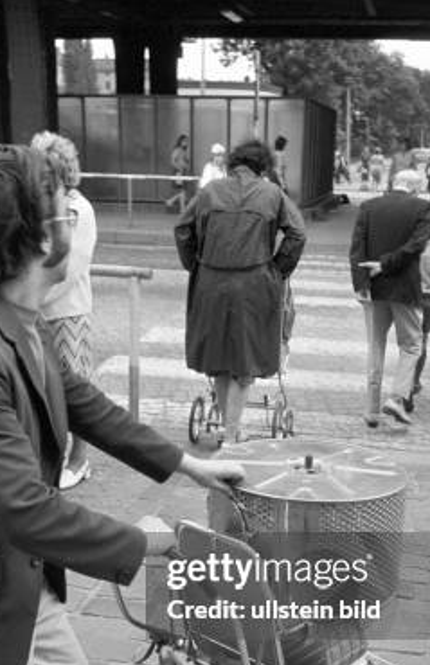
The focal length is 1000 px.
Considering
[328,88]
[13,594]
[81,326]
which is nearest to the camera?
[13,594]

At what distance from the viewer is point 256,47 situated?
37.9m

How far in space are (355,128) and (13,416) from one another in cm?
7192

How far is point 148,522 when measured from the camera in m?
2.35

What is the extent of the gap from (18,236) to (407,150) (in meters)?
10.9

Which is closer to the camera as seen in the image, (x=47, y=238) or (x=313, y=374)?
(x=47, y=238)

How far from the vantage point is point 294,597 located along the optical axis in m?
2.67

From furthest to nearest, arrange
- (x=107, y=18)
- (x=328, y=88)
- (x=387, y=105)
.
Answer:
(x=387, y=105)
(x=328, y=88)
(x=107, y=18)

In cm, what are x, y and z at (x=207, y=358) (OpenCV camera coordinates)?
(-4, 16, 601)

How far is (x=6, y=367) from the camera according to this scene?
2.09 metres

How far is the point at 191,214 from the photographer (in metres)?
5.96

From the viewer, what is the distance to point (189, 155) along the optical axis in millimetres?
23570

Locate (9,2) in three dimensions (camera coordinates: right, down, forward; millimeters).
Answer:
(-3905, -6275, 19756)

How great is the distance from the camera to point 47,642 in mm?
2456

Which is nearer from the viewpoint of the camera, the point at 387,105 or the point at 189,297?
the point at 189,297

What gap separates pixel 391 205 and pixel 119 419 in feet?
16.2

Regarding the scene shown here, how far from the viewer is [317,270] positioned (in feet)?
49.6

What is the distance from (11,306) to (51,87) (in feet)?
63.6

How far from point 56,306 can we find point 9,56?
1606 centimetres

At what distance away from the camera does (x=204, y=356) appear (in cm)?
602

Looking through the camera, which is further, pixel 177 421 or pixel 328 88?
pixel 328 88

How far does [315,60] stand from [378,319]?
40.5 metres

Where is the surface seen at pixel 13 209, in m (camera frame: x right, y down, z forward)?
(-0.42, -0.25, 2.11)
